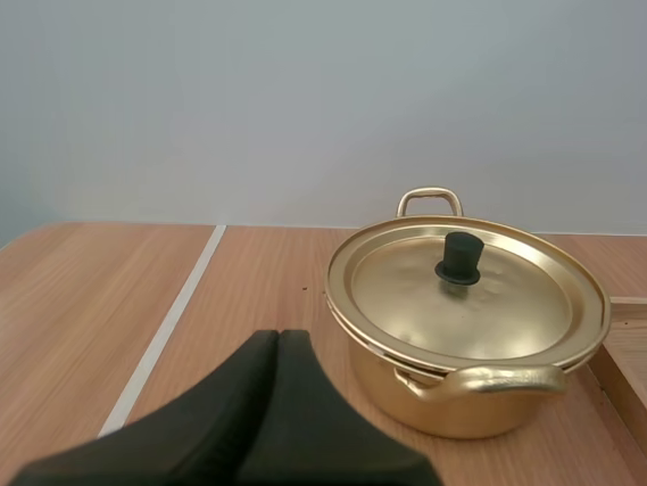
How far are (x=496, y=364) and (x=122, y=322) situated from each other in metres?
0.289

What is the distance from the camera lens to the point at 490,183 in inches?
17.95

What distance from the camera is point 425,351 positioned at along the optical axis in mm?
226

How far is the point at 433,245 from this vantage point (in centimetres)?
32.5

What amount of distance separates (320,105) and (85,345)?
0.289 meters

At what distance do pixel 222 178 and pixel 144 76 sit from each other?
122 millimetres

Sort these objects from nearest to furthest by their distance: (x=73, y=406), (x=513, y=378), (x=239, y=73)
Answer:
(x=513, y=378) → (x=73, y=406) → (x=239, y=73)

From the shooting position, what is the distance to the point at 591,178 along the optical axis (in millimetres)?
445

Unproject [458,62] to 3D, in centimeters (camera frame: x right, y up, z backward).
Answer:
(12.2, 16.3, -39.4)

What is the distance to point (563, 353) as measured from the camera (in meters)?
0.216

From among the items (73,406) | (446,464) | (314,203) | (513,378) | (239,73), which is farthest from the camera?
(314,203)

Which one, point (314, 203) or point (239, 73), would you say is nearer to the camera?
point (239, 73)

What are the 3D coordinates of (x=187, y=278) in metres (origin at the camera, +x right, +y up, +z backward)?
(-0.127, -0.033, -0.412)

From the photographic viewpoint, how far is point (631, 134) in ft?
1.371

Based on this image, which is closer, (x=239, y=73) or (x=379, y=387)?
(x=379, y=387)

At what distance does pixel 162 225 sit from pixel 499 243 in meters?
0.362

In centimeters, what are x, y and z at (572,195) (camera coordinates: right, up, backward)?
(26.1, 5.0, -45.6)

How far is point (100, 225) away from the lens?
505 millimetres

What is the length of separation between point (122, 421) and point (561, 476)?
0.845ft

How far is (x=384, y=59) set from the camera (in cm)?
39.7

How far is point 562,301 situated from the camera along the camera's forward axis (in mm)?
263

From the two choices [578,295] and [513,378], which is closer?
[513,378]

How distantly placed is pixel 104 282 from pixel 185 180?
0.138 meters
